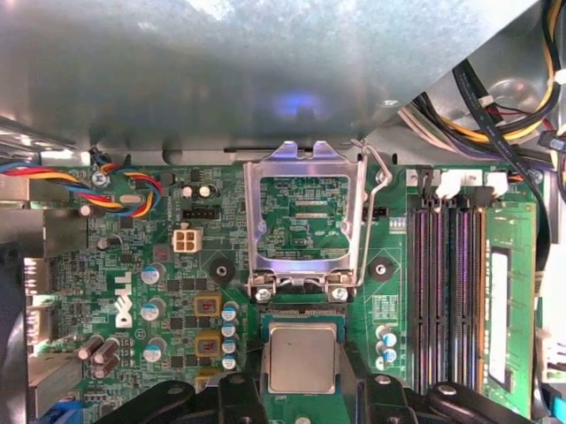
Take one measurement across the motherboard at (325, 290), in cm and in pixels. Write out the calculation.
Actual size ~ 21.1 cm
Endpoints: (33, 290), (533, 290)
Size in the image = 533 - 33 = 500 px
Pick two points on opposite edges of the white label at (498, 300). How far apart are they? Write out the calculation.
Actual size ~ 5.5 cm
Endpoints: (497, 380), (500, 253)
Size in the image = sqrt((500 - 497)**2 + (380 - 253)**2) = 127 px
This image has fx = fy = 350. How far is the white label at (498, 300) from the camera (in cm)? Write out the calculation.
Depth = focal length * actual size / size in the image = 350 * 5.5 / 127 = 15.2 cm
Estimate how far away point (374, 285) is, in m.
0.168
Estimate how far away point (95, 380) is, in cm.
16.5
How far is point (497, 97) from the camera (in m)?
0.179
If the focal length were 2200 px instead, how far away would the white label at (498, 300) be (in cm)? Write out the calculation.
Depth = focal length * actual size / size in the image = 2200 * 5.5 / 127 = 95.3 cm
